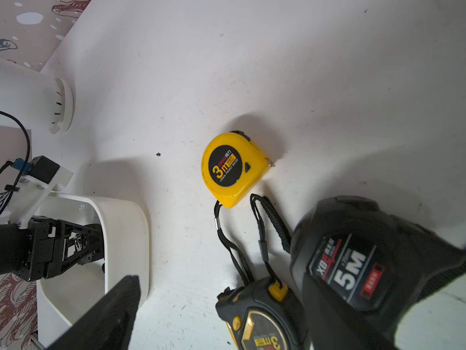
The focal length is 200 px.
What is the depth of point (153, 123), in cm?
27.2
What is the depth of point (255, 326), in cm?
15.1
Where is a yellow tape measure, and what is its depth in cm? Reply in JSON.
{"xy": [226, 169], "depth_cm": 17.5}
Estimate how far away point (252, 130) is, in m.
0.19
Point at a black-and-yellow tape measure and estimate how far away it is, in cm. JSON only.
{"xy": [263, 321], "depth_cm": 14.7}
